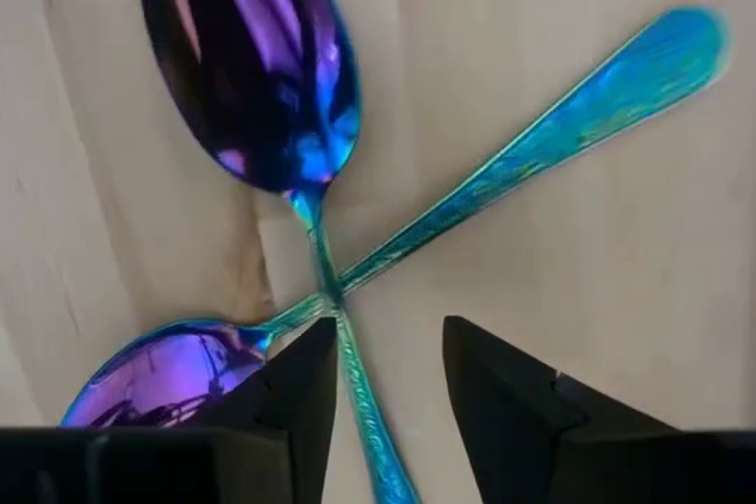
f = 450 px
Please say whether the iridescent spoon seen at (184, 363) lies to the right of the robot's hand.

No

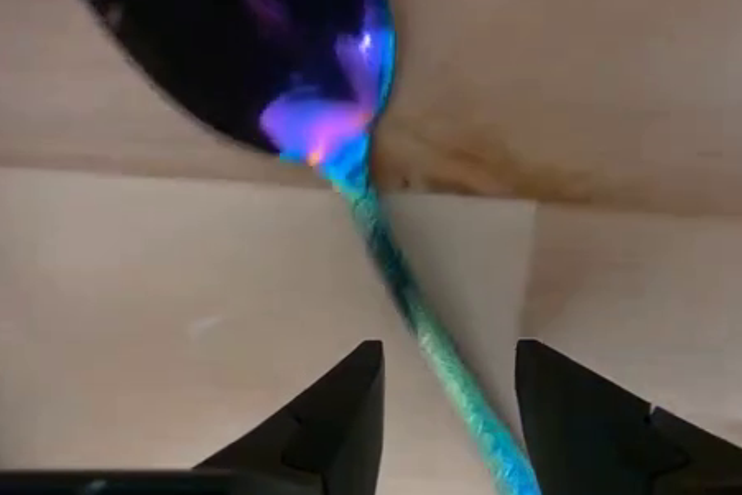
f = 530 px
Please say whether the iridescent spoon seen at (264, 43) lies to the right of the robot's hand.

No

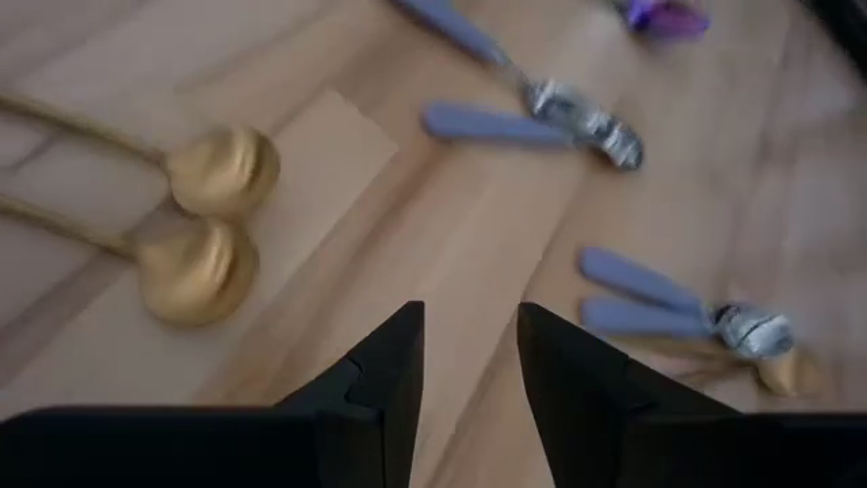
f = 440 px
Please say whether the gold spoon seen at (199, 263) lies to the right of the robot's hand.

No

